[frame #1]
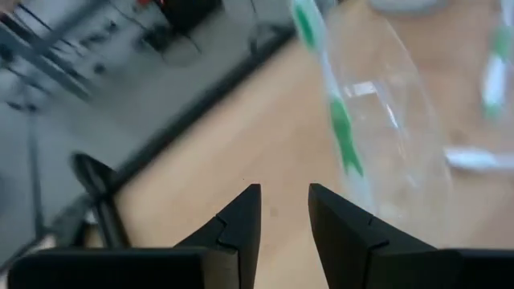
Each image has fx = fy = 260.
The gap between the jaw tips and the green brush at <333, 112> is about 0.209 m.
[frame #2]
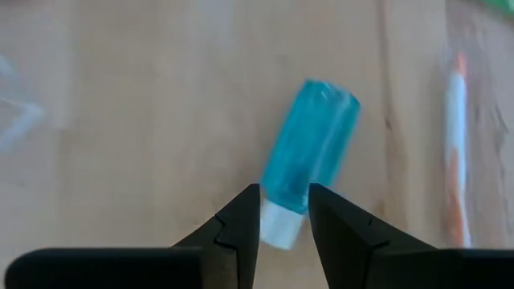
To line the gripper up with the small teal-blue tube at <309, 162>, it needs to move 0.016 m to the right.
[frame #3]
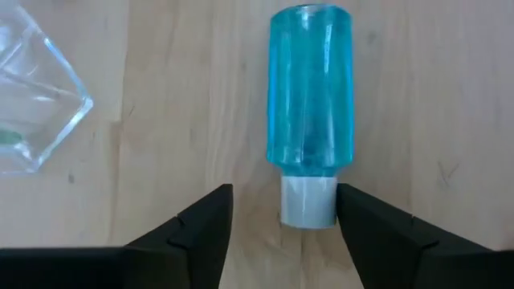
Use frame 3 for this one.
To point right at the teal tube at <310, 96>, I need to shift 0.009 m to the right and 0.040 m up.
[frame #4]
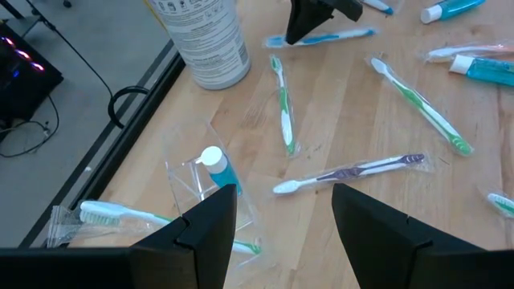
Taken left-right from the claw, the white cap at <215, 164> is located 0.054 m to the left.
